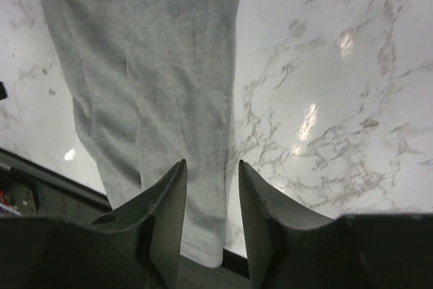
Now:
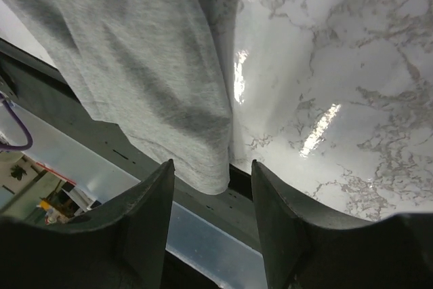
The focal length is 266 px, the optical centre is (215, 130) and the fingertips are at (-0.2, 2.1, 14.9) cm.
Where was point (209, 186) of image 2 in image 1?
[213, 261]
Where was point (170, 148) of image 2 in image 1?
[186, 238]
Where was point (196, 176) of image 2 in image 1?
[205, 255]
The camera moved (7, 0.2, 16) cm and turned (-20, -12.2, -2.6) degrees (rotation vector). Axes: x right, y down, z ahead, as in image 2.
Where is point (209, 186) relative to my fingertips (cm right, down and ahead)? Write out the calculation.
Same point in image 1: (213, 261)
Lens distortion: small
Corrected for the turn = (213, 261) rotated by (20, 12.2, 2.6) degrees = (265, 161)
Parallax in x = 265 - 209 = 56 px
Pixels from centre = 265 - 215 = 50 px
Depth = (focal length * move right - pixels from centre * move ahead) / parallax = (266 * 7 - 50 * 16) / 56 = (1862 - 800) / 56 = 1062 / 56 = 19.0 cm
Right of the camera = (x - centre x) * depth / focal length = (209 - 215) * 19.0 / 266 = -0.4 cm
Down from the camera = (y - centre y) * depth / focal length = (186 - 130) * 19.0 / 266 = 4.0 cm
Offset = (right, down, depth) - fingertips = (-0.4, 4.0, 19.0) - (-0.2, 2.1, 14.9) = (-0.2, 1.9, 4.1) cm
Is that point where the fingertips would close? no
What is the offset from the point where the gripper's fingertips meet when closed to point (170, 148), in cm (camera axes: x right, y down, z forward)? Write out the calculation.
Same point in image 1: (186, 238)
Lens distortion: small
Corrected for the turn = (186, 238) rotated by (20, 12.2, 2.6) degrees = (241, 139)
Parallax in x = 241 - 170 = 71 px
Pixels from centre = 241 - 215 = 26 px
Depth = (focal length * move right - pixels from centre * move ahead) / parallax = (266 * 7 - 26 * 16) / 71 = (1862 - 416) / 71 = 1446 / 71 = 20.4 cm
Right of the camera = (x - centre x) * depth / focal length = (170 - 215) * 20.4 / 266 = -3.5 cm
Down from the camera = (y - centre y) * depth / focal length = (148 - 130) * 20.4 / 266 = 1.4 cm
Offset = (right, down, depth) - fingertips = (-3.5, 1.4, 20.4) - (-0.2, 2.1, 14.9) = (-3.3, -0.7, 5.5) cm
Is that point where the fingertips would close? no
